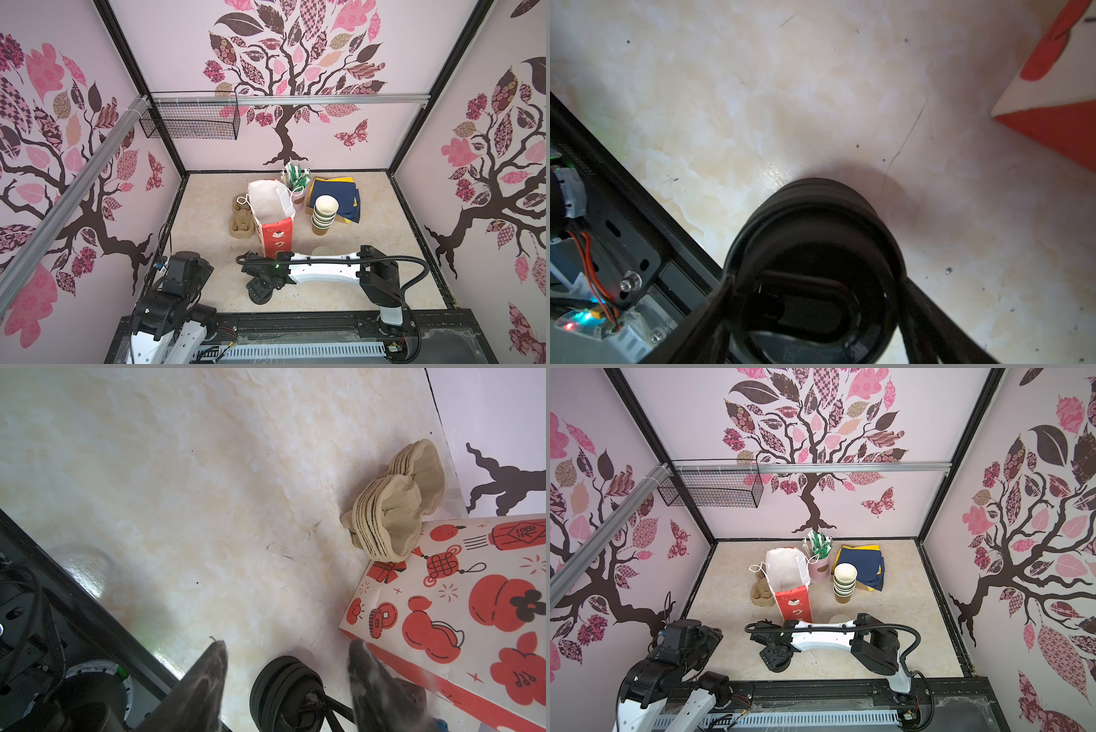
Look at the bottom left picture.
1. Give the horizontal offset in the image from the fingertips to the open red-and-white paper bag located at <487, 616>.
I'd say 8.0 in right.
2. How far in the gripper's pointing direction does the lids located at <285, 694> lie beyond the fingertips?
It's 3.2 in.
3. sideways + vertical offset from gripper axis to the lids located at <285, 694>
Go 0.1 in right and 7.0 in down.
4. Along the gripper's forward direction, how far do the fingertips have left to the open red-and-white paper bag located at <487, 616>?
Looks like 3.6 in.
